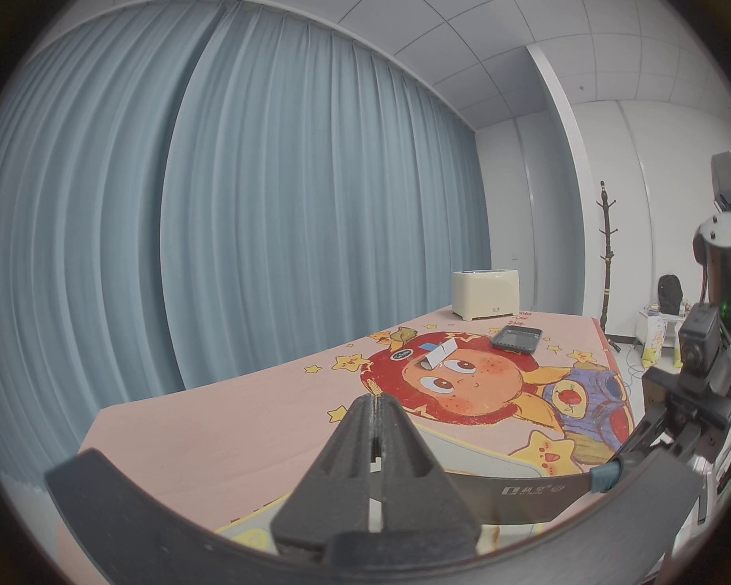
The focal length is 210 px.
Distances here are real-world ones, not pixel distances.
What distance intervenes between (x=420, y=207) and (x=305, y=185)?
3.038ft

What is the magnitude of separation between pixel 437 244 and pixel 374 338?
1.355 metres

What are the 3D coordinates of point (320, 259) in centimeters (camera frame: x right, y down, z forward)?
(-22.9, -16.8, 102.5)

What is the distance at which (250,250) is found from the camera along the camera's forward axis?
82.1 centimetres

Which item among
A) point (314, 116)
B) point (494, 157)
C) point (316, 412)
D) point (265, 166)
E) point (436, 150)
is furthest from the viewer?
point (494, 157)

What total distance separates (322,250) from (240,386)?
79.8cm

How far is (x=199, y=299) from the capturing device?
68.1 cm

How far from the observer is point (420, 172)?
1488 mm

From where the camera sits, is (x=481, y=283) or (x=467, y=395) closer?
(x=467, y=395)

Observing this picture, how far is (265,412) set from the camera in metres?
0.263

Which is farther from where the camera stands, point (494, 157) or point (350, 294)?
point (494, 157)

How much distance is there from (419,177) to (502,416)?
66.44 inches

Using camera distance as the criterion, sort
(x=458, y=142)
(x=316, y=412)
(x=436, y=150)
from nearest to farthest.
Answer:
(x=316, y=412) < (x=436, y=150) < (x=458, y=142)

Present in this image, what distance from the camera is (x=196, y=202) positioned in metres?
0.644

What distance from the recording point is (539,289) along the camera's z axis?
6.914 feet

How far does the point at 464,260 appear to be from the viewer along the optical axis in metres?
2.000

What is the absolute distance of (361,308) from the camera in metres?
1.213

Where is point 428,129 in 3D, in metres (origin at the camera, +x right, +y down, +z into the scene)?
(0.583, -1.532, 1.564)

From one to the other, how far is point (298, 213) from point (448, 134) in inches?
80.68

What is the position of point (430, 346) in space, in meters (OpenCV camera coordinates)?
(0.157, 0.129, 0.470)

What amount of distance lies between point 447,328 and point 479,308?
14.8 centimetres

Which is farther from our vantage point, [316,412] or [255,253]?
[255,253]

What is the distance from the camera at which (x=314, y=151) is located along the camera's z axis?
3.075 ft
